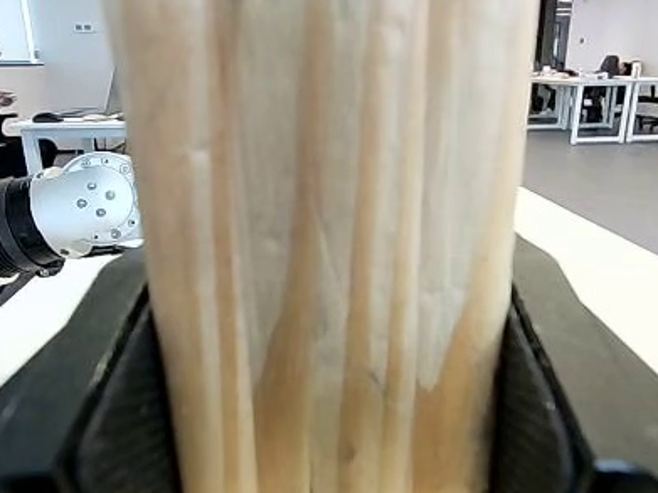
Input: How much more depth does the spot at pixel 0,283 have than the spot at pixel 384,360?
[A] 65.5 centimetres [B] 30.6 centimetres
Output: B
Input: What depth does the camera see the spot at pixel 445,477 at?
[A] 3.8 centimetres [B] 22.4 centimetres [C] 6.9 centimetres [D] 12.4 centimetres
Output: C
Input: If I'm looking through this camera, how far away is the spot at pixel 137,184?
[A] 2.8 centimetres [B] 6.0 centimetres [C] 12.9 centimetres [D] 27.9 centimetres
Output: B
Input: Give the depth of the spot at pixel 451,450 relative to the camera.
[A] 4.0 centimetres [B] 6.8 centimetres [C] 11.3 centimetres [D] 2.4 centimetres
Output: B
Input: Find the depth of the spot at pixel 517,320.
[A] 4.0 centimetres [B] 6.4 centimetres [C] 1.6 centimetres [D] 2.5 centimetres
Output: B
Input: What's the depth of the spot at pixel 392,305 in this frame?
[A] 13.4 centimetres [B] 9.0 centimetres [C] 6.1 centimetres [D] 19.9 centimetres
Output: C
